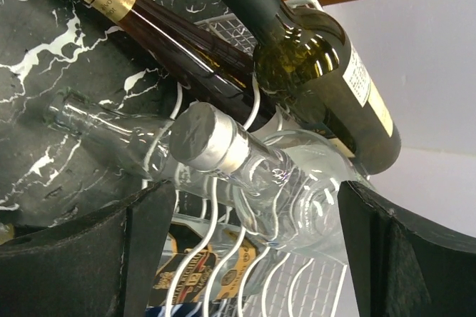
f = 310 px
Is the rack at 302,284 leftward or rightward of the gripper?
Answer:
right
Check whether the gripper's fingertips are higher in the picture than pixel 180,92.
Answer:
no
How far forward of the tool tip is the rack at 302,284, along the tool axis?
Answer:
around 0.9 in
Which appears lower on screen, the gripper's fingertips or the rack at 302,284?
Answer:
the rack at 302,284
